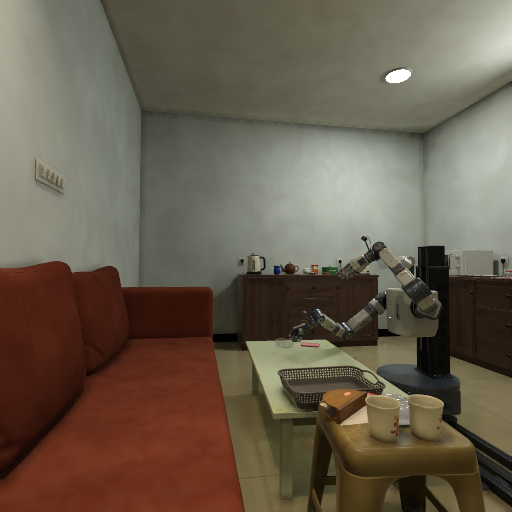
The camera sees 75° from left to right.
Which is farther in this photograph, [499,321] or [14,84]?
[499,321]

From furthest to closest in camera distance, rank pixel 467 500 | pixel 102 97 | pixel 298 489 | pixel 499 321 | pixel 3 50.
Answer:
pixel 499 321
pixel 102 97
pixel 298 489
pixel 3 50
pixel 467 500

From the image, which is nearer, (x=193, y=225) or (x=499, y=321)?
(x=499, y=321)

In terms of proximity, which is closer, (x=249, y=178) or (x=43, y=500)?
(x=43, y=500)

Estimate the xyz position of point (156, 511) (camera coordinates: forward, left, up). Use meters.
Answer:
(0.714, 0.214, -0.549)

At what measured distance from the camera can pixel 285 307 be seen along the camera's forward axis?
366.3 centimetres

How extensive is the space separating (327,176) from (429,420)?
12.269 ft

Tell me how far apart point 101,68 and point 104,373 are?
2058 millimetres

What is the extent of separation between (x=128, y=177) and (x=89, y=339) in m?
2.100

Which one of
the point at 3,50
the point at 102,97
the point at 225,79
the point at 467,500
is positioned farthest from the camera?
the point at 225,79

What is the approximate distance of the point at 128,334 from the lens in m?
2.254

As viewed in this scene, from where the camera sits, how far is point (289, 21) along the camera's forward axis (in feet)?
8.188

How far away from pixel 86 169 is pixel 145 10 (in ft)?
4.274

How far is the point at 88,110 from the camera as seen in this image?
2.082 meters

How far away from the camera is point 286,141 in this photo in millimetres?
4225

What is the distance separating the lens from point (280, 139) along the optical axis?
4.212 metres

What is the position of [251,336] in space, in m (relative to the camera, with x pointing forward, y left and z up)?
(3.598, 0.049, -0.871)

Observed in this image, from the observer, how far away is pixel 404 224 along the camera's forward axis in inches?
175.91

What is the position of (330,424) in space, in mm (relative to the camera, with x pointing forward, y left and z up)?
(1019, -228, -516)

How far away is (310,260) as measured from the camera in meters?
4.230

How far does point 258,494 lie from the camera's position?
1.331 metres

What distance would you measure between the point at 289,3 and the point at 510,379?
335.2 cm

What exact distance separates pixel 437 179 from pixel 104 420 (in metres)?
4.510
